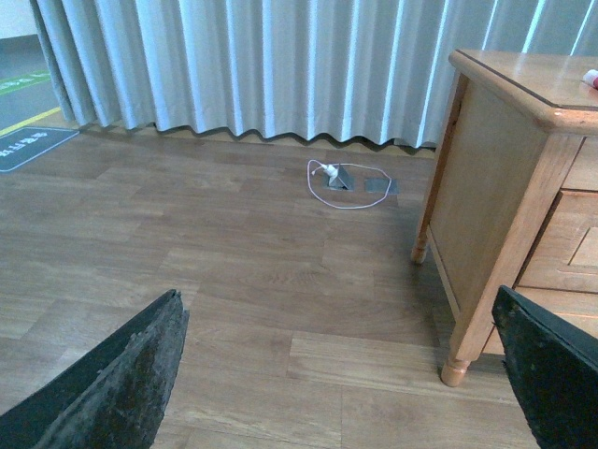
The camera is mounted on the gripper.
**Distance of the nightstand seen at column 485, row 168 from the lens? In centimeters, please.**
I'd estimate 57.7 cm.

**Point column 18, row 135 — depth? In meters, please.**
Roughly 1.648 m.

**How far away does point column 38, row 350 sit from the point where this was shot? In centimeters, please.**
Close to 73.4 cm.

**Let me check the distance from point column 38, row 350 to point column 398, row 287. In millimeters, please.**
Roughly 796 mm.

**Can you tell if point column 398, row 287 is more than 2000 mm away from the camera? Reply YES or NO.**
NO

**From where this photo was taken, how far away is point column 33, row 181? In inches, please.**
It's roughly 51.0 in from the lens.

